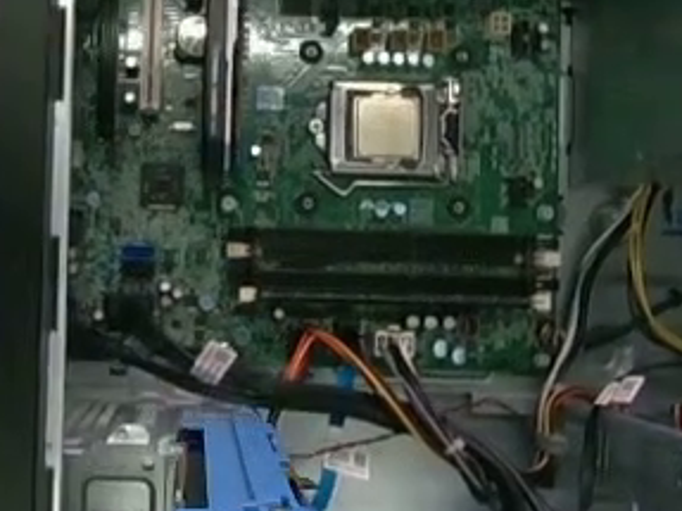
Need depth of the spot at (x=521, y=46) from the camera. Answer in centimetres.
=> around 48.9 cm
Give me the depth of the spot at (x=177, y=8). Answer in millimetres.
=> around 462 mm
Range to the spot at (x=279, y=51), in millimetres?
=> around 473 mm
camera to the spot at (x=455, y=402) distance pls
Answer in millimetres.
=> around 488 mm
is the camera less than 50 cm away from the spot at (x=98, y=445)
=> yes
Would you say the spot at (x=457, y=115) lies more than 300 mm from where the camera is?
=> yes
